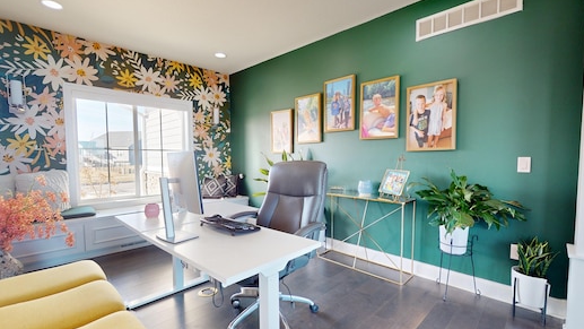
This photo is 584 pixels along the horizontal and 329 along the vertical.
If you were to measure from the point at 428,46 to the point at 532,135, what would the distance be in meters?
1.10

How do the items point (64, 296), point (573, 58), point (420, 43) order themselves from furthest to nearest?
point (420, 43) → point (573, 58) → point (64, 296)

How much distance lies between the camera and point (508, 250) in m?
2.03

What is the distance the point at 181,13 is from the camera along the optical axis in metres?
2.66

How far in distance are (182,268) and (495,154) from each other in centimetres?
272

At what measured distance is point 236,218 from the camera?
6.85 feet

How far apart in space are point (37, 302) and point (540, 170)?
10.0 feet

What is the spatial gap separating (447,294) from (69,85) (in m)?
4.44

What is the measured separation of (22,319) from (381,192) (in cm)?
250

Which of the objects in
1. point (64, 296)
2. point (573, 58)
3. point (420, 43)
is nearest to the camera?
point (64, 296)

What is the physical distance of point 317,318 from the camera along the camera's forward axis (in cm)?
188

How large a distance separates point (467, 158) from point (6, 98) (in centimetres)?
448

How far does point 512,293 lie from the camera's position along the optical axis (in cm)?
198

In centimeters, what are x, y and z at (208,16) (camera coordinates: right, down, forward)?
(-82, -145, 272)

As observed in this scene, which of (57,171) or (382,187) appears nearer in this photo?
(382,187)

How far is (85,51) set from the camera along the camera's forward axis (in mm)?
3292

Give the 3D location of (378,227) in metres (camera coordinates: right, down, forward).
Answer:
(0.92, 0.67, 2.81)

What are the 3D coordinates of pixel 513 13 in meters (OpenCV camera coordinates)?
(1.65, -1.12, 2.00)

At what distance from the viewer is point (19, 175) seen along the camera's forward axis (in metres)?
2.81

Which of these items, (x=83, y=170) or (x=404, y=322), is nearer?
(x=404, y=322)

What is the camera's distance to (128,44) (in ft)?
11.1

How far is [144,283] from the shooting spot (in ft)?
8.01
